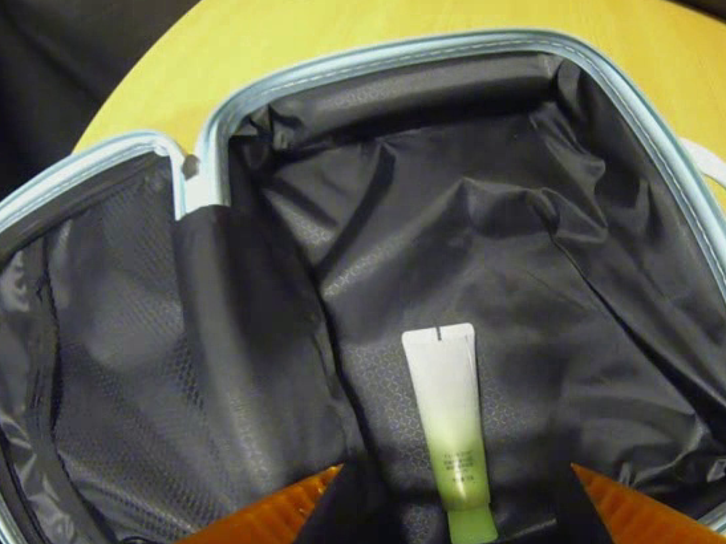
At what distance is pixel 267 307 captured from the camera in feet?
0.55

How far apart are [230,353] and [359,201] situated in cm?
12.5

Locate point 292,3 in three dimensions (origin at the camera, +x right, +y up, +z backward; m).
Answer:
(-0.090, 0.303, -0.343)

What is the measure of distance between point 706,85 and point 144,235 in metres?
0.46

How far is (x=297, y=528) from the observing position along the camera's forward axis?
102 millimetres

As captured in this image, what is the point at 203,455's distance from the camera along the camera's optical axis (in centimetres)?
16.2

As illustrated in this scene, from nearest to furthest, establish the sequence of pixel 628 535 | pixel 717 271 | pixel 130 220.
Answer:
pixel 628 535
pixel 717 271
pixel 130 220

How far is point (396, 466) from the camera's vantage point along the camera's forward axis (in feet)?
0.61

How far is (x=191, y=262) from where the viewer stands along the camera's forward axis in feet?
0.55

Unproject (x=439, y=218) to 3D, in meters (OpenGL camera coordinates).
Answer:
(0.041, 0.033, -0.226)

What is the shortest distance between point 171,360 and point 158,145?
12.5 centimetres

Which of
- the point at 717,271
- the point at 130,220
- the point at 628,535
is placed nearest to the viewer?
the point at 628,535

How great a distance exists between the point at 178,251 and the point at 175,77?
0.26 meters

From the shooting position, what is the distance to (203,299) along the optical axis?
0.16 m

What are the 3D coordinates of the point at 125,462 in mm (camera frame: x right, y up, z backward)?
(-123, -97, -165)

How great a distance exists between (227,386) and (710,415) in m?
0.23

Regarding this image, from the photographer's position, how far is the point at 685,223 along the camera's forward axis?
0.526ft

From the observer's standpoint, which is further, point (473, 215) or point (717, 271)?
point (473, 215)

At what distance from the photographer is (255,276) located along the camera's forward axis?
17.0 cm

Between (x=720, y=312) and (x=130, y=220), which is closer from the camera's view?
(x=720, y=312)

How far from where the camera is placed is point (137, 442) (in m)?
0.17

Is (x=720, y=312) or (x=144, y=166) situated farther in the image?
(x=144, y=166)

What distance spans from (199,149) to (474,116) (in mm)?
161
